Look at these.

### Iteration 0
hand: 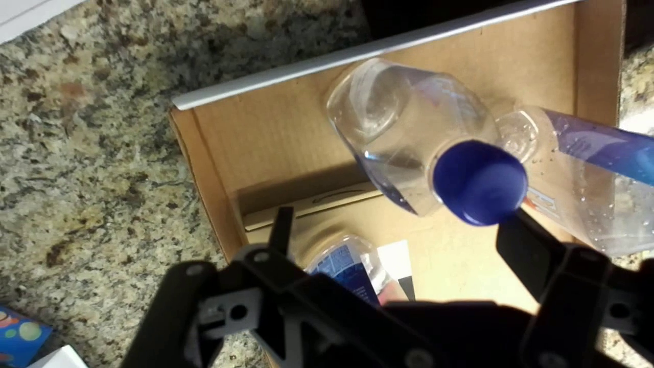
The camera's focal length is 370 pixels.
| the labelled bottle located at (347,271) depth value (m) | 0.261 |
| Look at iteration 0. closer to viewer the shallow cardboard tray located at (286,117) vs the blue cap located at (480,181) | blue cap |

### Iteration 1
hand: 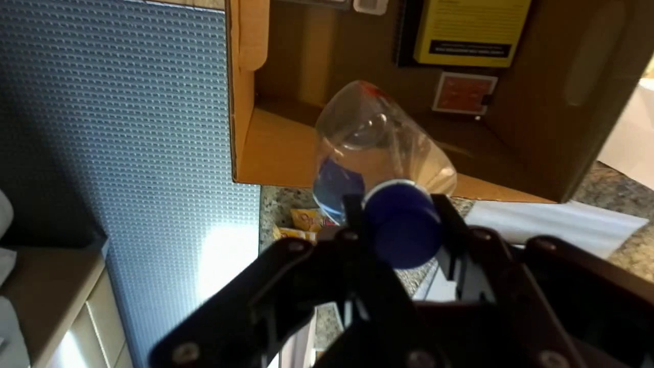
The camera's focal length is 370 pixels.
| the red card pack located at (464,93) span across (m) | 0.084 |
